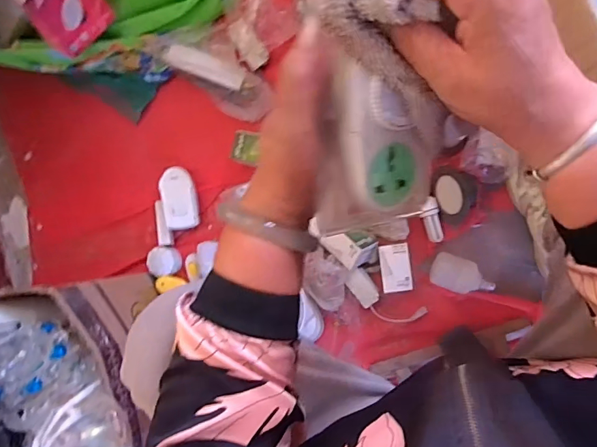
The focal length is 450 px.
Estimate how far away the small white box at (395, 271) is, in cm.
78.0
